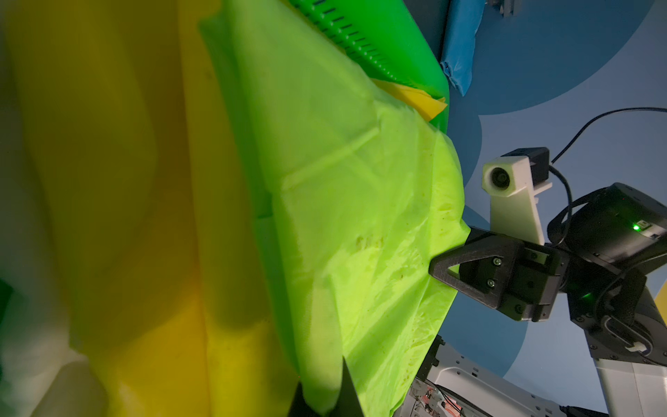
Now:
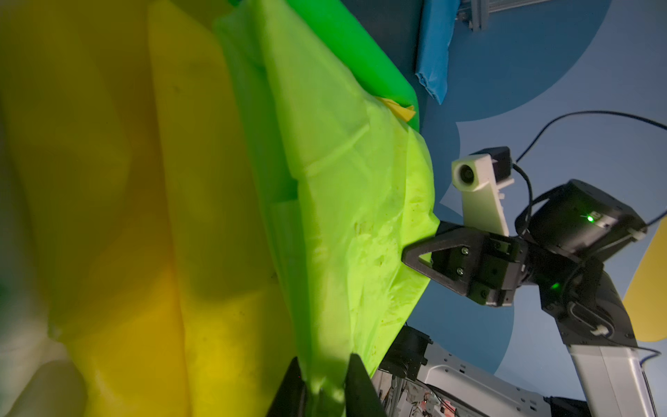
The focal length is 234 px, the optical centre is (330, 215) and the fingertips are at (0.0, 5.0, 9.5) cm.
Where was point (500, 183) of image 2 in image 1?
[537, 188]
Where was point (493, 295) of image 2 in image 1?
[529, 311]
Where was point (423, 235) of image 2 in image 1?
[452, 244]
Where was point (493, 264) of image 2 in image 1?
[529, 276]
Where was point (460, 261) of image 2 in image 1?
[491, 273]
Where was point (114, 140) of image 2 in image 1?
[143, 133]
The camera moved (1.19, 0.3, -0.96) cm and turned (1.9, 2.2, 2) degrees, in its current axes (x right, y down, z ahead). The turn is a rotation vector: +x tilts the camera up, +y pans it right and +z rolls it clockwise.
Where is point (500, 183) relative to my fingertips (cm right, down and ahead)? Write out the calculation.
Same point in image 1: (537, 188)
Lens distortion: small
Without the rotation = (537, 188) rotated by (-1.9, -2.2, -2) degrees = (520, 190)
Shift in x = 520 - 500 = 20 px
Pixels from centre = 520 - 330 = 190 px
Depth = (focal length × move right - pixels from centre × move ahead) / shift = (234 × 1.19 - 190 × (-0.96)) / 20 = (278.46 - (-182.4)) / 20 = 460.86 / 20 = 23.0 cm
Right of the camera ≈ 16.8 cm
Down from the camera ≈ -3.0 cm
From the fingertips = (right, down, depth) - fingertips = (16.8, -3.0, 23.0) - (0.0, 5.0, 9.5) = (16.8, -8.0, 13.5) cm
Between the fingers? no
